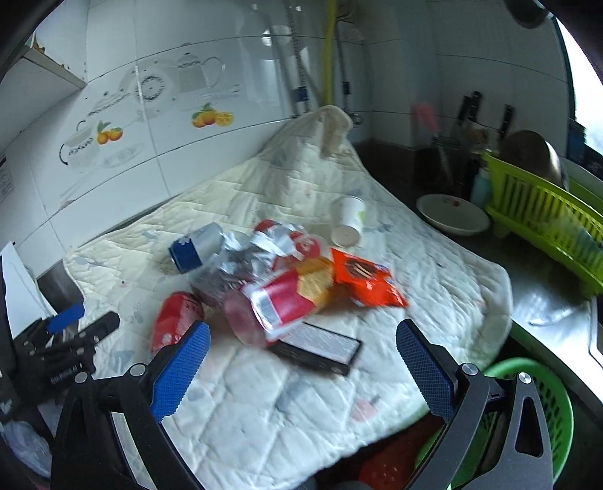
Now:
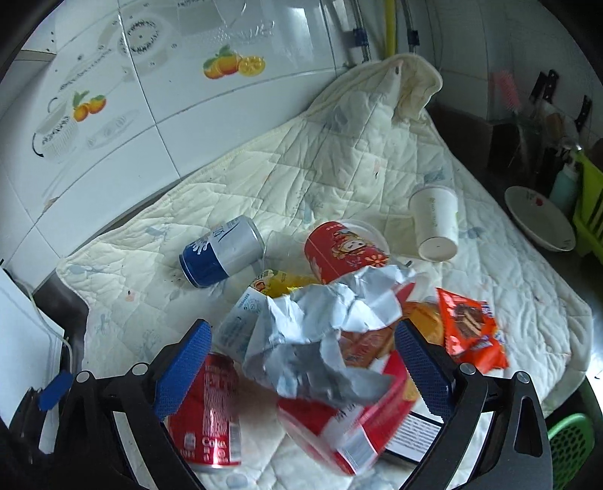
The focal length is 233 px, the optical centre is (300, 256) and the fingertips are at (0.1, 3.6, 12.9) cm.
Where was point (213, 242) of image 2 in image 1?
[193, 237]
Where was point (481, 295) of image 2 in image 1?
[384, 265]
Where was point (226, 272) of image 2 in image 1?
[200, 260]
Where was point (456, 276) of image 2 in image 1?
[363, 254]
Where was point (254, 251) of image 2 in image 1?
[220, 243]
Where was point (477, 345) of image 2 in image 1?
[365, 283]
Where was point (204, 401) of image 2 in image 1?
[180, 314]
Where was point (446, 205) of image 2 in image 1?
[351, 207]
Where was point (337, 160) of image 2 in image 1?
[279, 185]
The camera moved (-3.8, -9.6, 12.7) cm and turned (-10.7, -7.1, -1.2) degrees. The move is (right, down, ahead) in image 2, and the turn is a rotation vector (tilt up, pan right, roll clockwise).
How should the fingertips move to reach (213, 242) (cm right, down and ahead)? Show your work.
Match in image 1: (193, 237)
Lens distortion: small
Without the rotation = (193, 237) rotated by (10.7, 7.1, 1.2) degrees = (224, 192)
Parallax in y = 192 - 242 = -50 px
Pixels from centre = 192 - 256 = -64 px
Depth = (focal length · move down - pixels from centre · move ahead) / parallax = (233 · (-9.6) - (-64) · 12.7) / (-50) = (-2236.8 - (-812.8)) / (-50) = -1424 / (-50) = 28.5 cm
Right of the camera ≈ -11.3 cm
Down from the camera ≈ -1.8 cm
From the fingertips = (right, down, depth) - fingertips = (-11.3, -1.8, 28.5) - (0.1, 3.6, 12.9) = (-11.4, -5.4, 15.6) cm
Between the fingers? no
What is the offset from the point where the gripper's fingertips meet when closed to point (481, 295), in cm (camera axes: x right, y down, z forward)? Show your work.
Match in image 1: (384, 265)
Lens distortion: too large to triangulate
Depth by eye ≈ 21.3 cm
Right of the camera ≈ 21.7 cm
Down from the camera ≈ 4.7 cm
From the fingertips = (right, down, depth) - fingertips = (21.7, 4.7, 21.3) - (0.1, 3.6, 12.9) = (21.6, 1.1, 8.4) cm
Between the fingers? no
